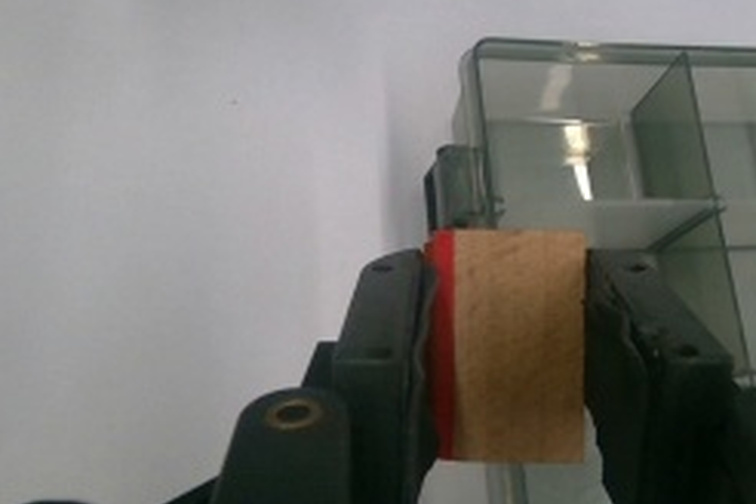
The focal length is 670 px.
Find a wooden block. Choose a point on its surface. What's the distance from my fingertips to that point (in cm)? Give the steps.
Where the fingertips would meet: pixel (500, 300), depth ≈ 11.2 cm
Wooden block: pixel (514, 290), depth ≈ 8.6 cm
Ahead = object depth − fingertip depth = 8.6 − 11.2 = -2.6 cm
Right of the fingertips ≈ 0.0 cm
Down from the fingertips ≈ -0.3 cm
Total distance = √(ahead² + right² + down²) = √((-2.6)² + 0.0² + (-0.3)²) = 2.6 cm
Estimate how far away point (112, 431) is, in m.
0.177
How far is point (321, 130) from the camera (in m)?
0.213
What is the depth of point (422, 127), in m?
0.219
